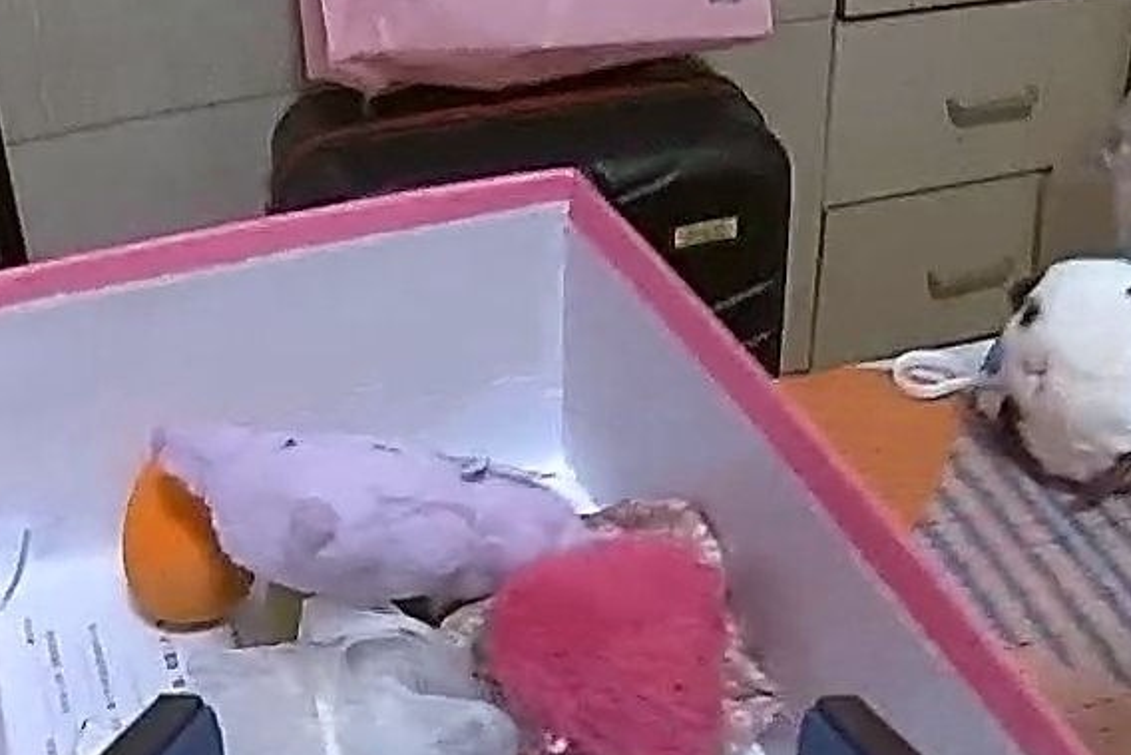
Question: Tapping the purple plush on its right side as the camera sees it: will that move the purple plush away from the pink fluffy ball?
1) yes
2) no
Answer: 1

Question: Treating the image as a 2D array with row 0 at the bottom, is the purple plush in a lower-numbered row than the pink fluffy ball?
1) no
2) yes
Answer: 1

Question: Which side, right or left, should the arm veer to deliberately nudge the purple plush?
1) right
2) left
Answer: 2

